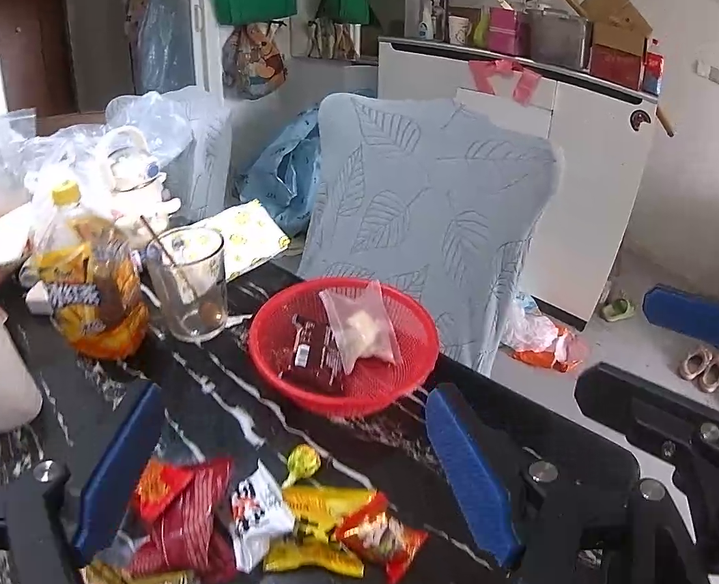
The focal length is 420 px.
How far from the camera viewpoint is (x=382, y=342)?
1.413 feet

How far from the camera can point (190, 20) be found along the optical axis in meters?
1.570

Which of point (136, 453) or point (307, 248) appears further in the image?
point (307, 248)

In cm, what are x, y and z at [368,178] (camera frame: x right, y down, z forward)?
(1.9, -20.0, 72.5)

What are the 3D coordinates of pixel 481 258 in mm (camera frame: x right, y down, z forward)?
(197, -52, 651)

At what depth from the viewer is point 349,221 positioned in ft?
2.476

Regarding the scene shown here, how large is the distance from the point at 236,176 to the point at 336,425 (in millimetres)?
1978

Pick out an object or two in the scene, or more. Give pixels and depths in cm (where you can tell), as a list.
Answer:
- black table (75,400): 35.0 cm
- red chip bag (174,524): 23.5 cm
- dark bar (311,353): 40.3 cm
- clear bag (362,325)
- chair (430,216): 68.4 cm

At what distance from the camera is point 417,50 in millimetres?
1523

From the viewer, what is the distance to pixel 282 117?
2124 mm

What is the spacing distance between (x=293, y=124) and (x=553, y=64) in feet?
3.781

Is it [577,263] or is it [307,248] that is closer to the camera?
[307,248]

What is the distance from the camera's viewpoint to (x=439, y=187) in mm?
674

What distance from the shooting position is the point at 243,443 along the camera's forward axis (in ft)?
1.143

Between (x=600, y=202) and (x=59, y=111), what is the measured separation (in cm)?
403.4

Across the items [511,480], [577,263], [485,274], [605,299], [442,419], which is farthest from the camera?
[605,299]

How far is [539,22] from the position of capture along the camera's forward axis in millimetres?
1155

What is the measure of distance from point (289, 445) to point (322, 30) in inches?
97.96
